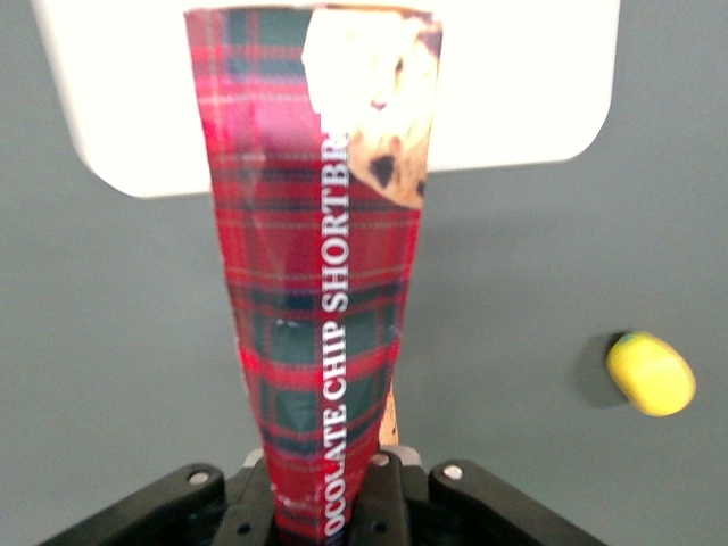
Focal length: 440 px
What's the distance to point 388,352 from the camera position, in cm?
8.4 cm
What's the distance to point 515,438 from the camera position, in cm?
39.9 cm
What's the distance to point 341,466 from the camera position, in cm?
8.5 cm
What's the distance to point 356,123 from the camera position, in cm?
6.5 cm
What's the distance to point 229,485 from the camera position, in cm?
9.9 cm
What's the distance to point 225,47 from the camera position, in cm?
6.1 cm
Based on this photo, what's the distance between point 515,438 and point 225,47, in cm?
41.2 cm
